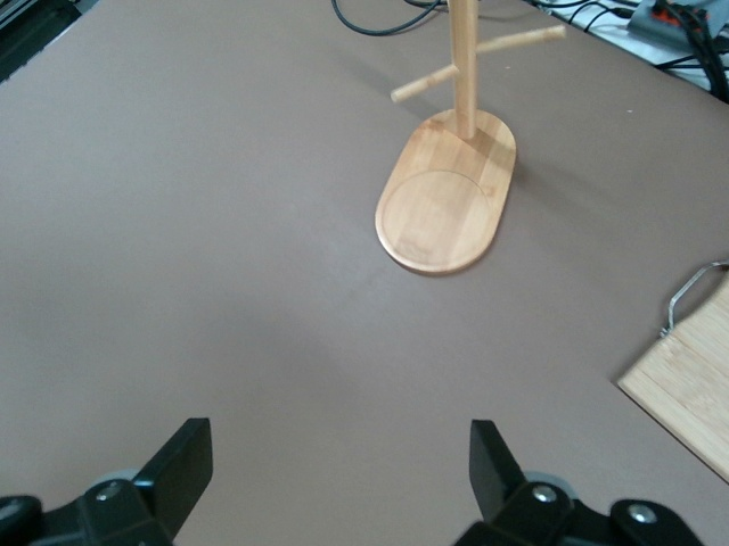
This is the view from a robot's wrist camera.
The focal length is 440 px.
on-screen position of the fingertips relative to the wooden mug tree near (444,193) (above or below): Below.
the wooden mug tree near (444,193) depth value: 50.6 centimeters.
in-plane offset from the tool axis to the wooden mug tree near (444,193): 9.8 centimeters right; 12.8 centimeters up.
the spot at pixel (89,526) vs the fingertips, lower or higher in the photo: Lower.
